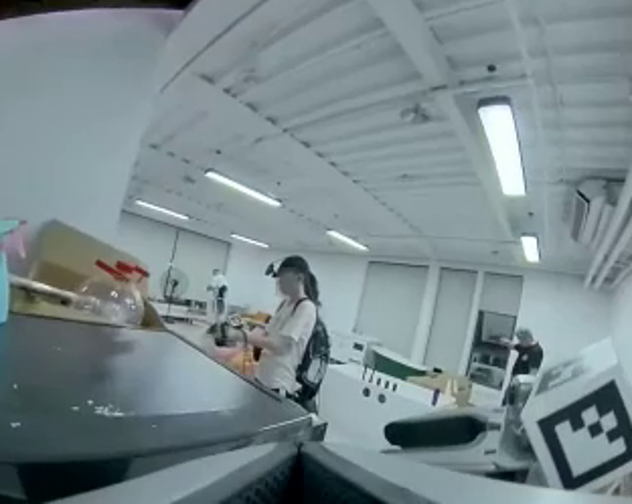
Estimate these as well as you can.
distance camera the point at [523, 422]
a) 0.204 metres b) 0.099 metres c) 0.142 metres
c)
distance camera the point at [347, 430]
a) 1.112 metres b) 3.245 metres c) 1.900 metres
b)
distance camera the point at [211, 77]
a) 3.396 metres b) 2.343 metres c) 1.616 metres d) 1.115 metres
b)
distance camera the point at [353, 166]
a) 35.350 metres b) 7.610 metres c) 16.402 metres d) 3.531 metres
d)
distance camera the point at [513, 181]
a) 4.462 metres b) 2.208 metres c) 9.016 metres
b)
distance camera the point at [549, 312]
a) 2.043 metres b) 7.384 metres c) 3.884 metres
c)
